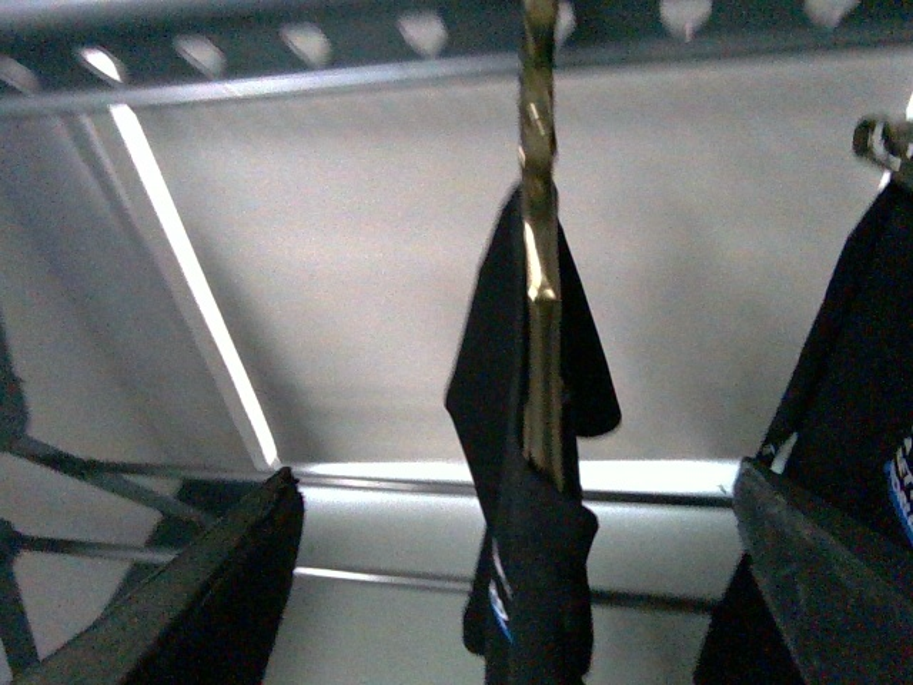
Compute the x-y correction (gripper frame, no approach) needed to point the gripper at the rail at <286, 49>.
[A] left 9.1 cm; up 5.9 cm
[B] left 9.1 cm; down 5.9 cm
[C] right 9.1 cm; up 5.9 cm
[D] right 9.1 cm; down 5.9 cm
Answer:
A
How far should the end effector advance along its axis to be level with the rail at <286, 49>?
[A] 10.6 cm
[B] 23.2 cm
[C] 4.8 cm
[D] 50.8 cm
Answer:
B
